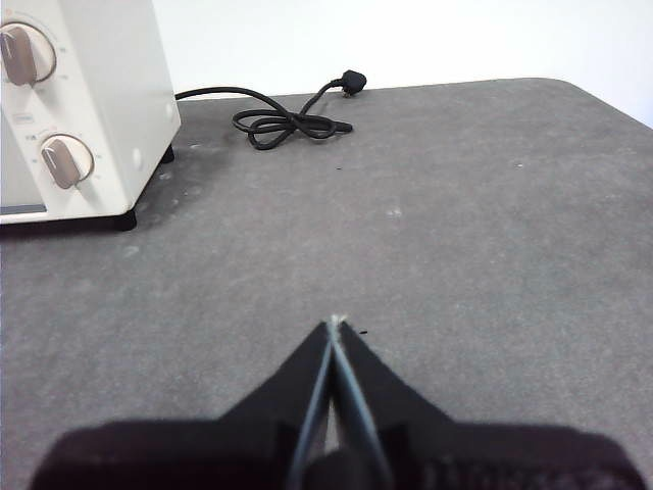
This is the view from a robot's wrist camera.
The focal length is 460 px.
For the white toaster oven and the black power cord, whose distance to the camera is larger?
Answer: the black power cord
